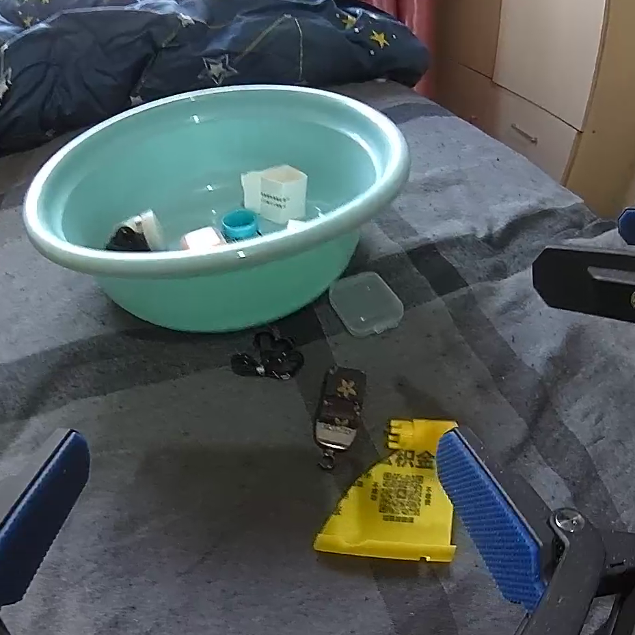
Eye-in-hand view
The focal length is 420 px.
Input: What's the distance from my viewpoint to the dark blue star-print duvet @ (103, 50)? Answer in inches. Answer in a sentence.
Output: Relative to the camera, the dark blue star-print duvet @ (103, 50) sits at a depth of 20 inches.
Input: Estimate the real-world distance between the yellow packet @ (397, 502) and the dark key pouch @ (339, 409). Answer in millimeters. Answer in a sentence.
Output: Between the yellow packet @ (397, 502) and the dark key pouch @ (339, 409), the distance is 58 millimeters.
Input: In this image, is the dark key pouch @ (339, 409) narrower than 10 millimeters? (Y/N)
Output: N.
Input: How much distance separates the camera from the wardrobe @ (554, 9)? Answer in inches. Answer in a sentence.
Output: The distance between the lens and the wardrobe @ (554, 9) is 25 inches.
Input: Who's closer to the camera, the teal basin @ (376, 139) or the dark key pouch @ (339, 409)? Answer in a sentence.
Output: Of the dark key pouch @ (339, 409) and the teal basin @ (376, 139), the one nearer the lens is the dark key pouch.
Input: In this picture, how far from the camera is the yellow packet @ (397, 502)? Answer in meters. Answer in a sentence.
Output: The depth of the yellow packet @ (397, 502) is 0.18 meters.
